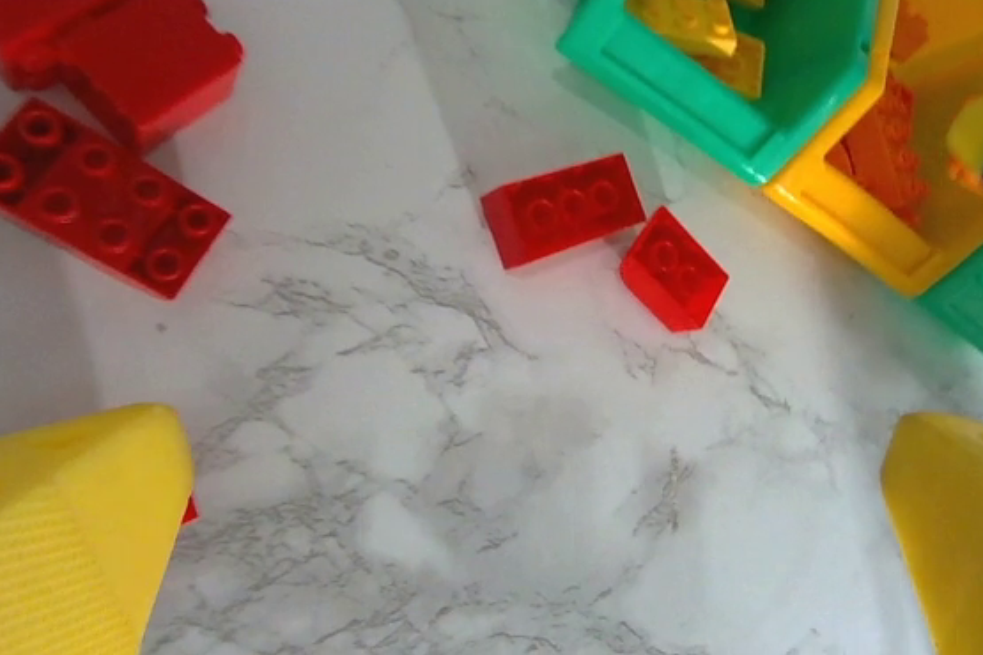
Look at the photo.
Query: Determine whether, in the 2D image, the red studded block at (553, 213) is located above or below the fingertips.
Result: above
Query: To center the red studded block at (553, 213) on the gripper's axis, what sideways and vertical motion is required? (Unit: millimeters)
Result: right: 6 millimeters, down: 57 millimeters
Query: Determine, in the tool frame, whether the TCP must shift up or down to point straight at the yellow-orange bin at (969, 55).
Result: down
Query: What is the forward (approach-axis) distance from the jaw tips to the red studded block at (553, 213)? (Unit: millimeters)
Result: 173 millimeters
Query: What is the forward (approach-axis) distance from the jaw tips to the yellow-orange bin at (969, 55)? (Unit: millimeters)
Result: 342 millimeters
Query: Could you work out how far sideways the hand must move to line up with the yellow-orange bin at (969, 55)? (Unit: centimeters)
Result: right: 25.5 centimeters
